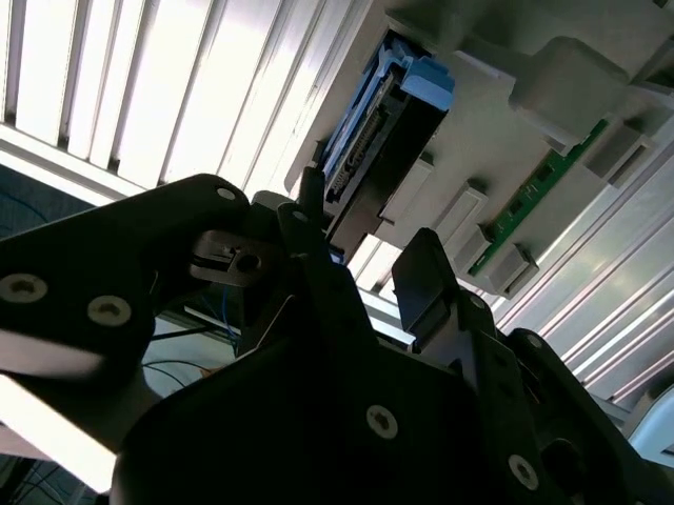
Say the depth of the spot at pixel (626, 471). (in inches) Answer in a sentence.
The depth of the spot at pixel (626, 471) is 3.4 inches.

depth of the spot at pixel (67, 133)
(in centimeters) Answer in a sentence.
In camera coordinates, the spot at pixel (67, 133) has a depth of 31.7 centimeters.

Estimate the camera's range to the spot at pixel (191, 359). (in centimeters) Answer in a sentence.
The spot at pixel (191, 359) lies at roughly 137.1 centimeters from the camera.

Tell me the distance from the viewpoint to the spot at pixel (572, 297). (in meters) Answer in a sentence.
From the lens, the spot at pixel (572, 297) is about 0.357 meters away.

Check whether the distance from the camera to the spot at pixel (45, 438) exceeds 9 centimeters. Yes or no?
no

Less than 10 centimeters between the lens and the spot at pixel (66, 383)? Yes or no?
yes

